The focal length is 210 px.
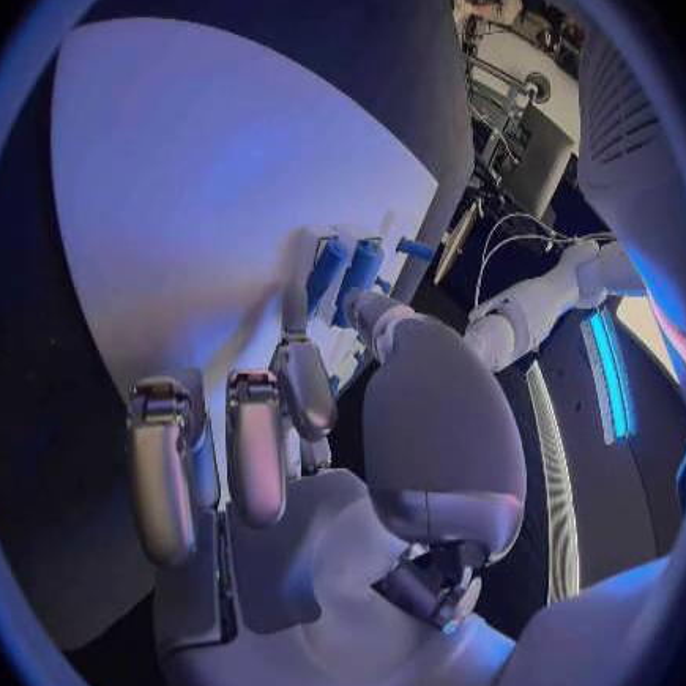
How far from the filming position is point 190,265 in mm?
73

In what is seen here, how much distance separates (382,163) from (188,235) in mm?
141

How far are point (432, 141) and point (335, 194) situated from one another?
0.169m

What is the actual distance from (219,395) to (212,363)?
0.090ft

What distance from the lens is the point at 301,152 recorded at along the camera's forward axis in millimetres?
87

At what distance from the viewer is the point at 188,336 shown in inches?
3.46

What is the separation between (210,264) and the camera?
8.1 cm

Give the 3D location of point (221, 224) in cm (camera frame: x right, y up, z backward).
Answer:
(-5.1, 4.1, -7.6)

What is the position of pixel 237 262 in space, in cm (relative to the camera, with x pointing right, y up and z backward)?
(-5.1, 3.2, -9.2)

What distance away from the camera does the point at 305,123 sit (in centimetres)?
7.9

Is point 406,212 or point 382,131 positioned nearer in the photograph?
point 382,131

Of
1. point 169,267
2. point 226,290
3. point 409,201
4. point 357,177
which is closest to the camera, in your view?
point 169,267

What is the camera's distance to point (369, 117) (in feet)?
0.344

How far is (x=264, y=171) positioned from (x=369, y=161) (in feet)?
0.278

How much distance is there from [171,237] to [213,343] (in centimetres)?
5.5

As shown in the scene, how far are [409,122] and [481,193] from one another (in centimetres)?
82.0

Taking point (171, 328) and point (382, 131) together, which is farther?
point (382, 131)

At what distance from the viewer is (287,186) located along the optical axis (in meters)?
0.092

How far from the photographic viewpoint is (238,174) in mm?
70

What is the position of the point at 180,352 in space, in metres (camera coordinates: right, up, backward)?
(-0.081, -0.003, -0.087)

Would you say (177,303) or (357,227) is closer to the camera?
(177,303)

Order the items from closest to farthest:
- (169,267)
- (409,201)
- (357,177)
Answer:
1. (169,267)
2. (357,177)
3. (409,201)

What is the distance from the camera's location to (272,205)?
9.1 cm
